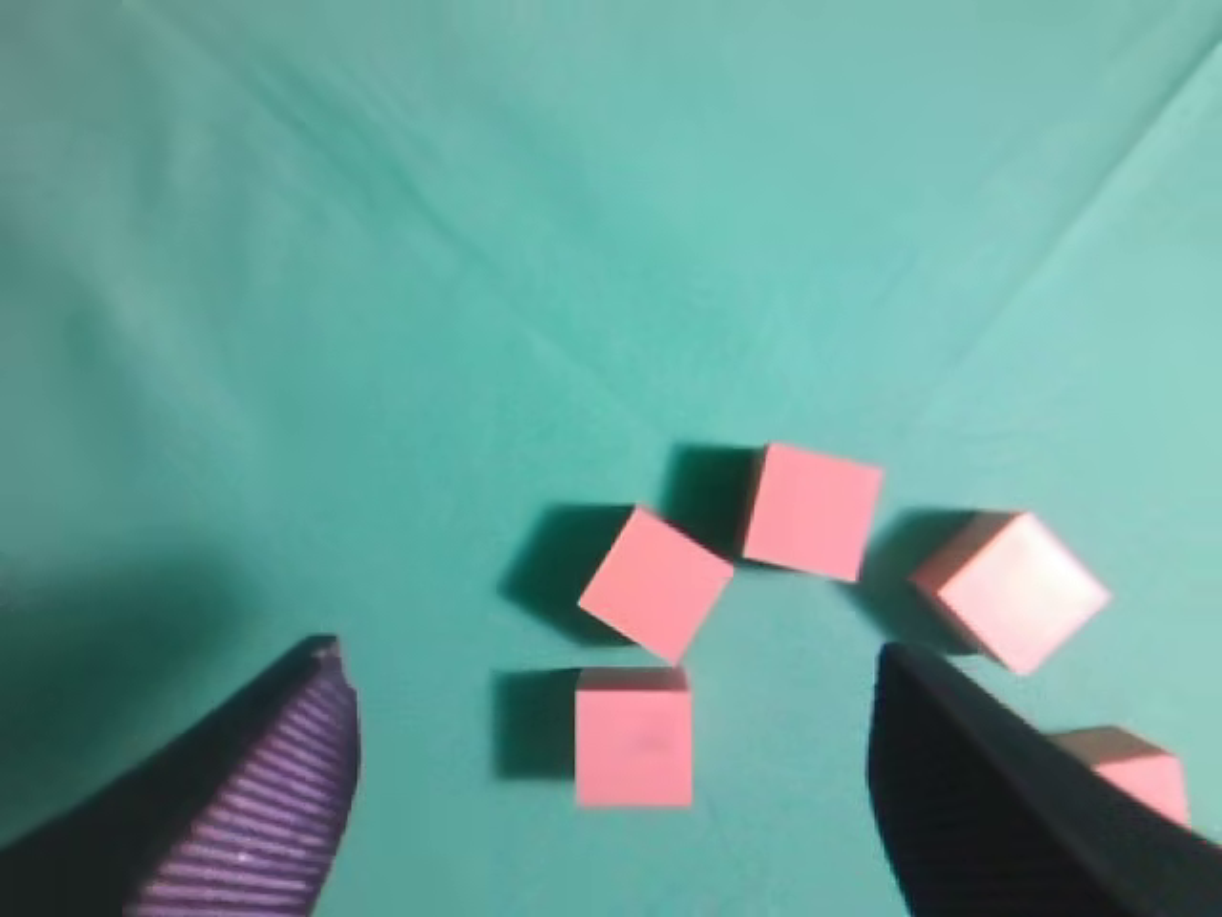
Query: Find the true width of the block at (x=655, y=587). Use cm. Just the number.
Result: 2.9
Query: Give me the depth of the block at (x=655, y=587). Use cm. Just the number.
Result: 24.1
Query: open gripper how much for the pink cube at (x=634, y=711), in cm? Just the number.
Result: 2.9
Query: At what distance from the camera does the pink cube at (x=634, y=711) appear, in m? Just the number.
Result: 0.239
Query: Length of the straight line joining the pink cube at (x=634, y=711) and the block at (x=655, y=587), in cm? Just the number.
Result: 3.2
